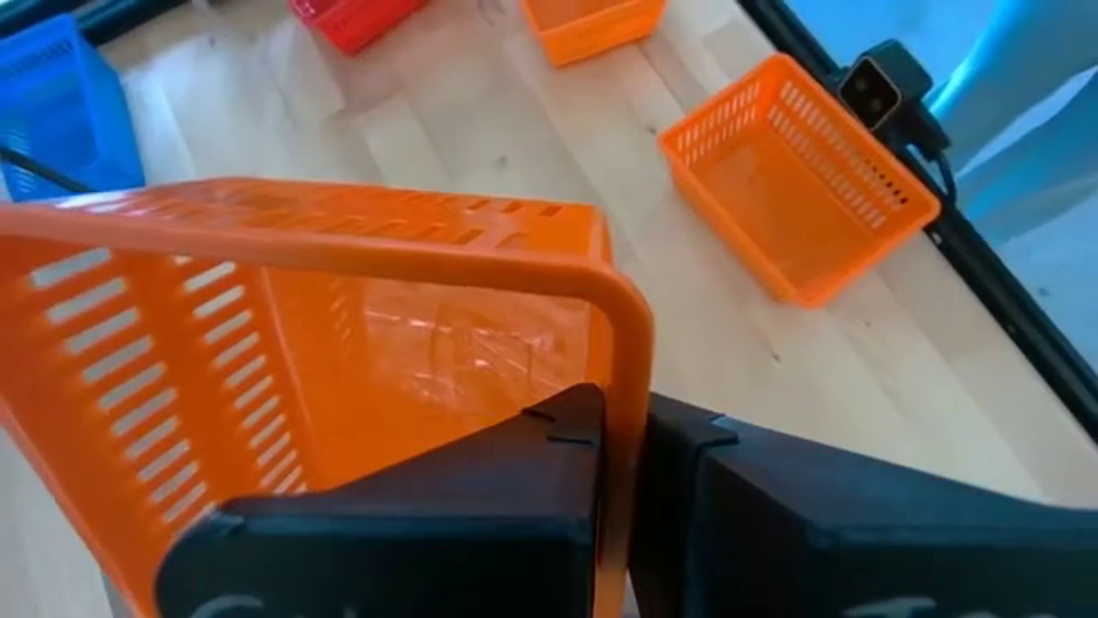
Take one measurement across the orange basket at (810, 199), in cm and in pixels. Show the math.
Actual size ≈ 15.7 cm
Opposite edges: (717, 96), (871, 265)
Size in the image = √((871 - 717)² + (265 - 96)²) = 229 px
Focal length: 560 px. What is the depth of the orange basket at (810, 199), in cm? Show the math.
Distance = focal length · actual size / size in the image = 560 · 15.7 / 229 = 38.4 cm
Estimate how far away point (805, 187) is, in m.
0.419
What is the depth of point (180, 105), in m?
0.502
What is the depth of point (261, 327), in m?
0.175
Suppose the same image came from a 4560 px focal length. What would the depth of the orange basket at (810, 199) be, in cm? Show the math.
Distance = focal length · actual size / size in the image = 4560 · 15.7 / 229 = 312.6 cm
